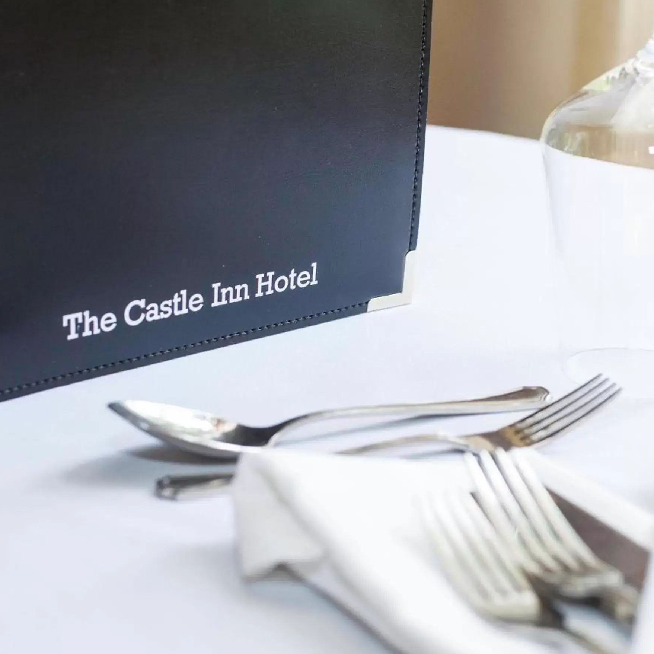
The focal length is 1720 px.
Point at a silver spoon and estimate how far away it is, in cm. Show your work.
Pixel: (249, 437)
Opposite edges: (108, 407), (547, 396)
Apparent size = sqrt((547 - 108)^2 + (407 - 396)^2) = 439 px
Real size ≈ 16.6 cm
Distance from the camera = focal length * real size / apparent size = 1720 * 16.6 / 439 = 65.0 cm
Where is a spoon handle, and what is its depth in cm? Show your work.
Pixel: (427, 408)
Opposite edges: (269, 428), (548, 396)
Apparent size = sqrt((548 - 269)^2 + (428 - 396)^2) = 281 px
Real size ≈ 11.5 cm
Distance from the camera = focal length * real size / apparent size = 1720 * 11.5 / 281 = 70.4 cm
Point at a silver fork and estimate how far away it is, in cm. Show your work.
Pixel: (473, 442)
Opposite edges: (155, 493), (617, 392)
Apparent size = sqrt((617 - 155)^2 + (493 - 392)^2) = 473 px
Real size ≈ 18.7 cm
Distance from the camera = focal length * real size / apparent size = 1720 * 18.7 / 473 = 68.0 cm
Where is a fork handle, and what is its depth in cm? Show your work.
Pixel: (224, 479)
Opposite edges: (155, 493), (468, 443)
Apparent size = sqrt((468 - 155)^2 + (493 - 443)^2) = 317 px
Real size ≈ 11.5 cm
Distance from the camera = focal length * real size / apparent size = 1720 * 11.5 / 317 = 62.4 cm
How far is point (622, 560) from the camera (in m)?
0.56
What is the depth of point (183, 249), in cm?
73.2
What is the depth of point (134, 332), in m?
0.73
